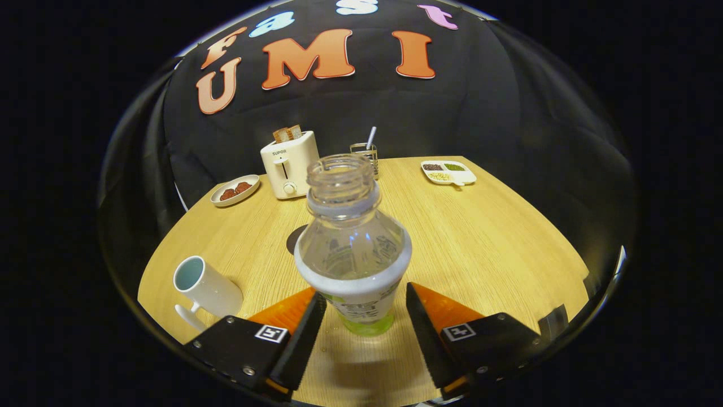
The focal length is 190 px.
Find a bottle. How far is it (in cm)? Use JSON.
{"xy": [352, 249], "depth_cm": 8.8}
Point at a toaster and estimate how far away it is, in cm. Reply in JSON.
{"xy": [288, 164], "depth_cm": 39.5}
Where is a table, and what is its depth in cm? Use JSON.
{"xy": [480, 242], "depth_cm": 28.9}
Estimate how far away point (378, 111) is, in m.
0.57
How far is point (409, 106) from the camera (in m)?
0.56
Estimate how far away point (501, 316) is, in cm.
6.5
